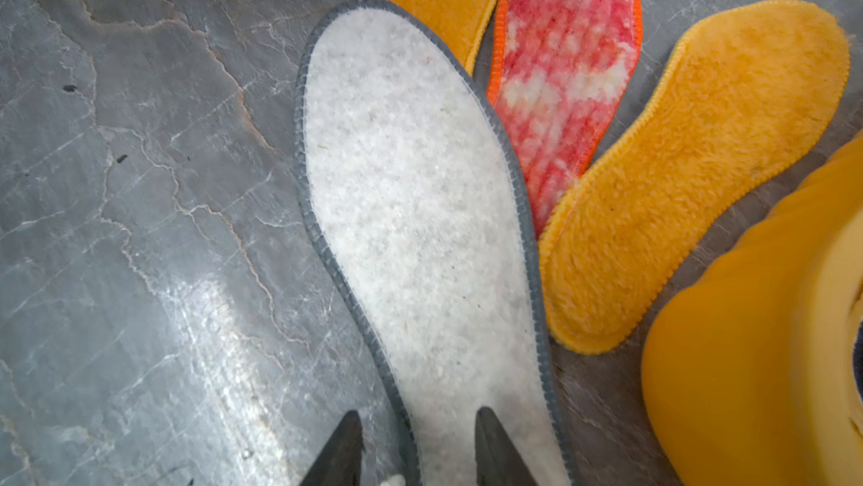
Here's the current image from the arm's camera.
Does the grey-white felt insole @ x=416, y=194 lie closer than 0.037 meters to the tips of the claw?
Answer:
No
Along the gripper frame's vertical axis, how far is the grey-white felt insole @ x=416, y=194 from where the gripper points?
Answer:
Up: 0.051 meters
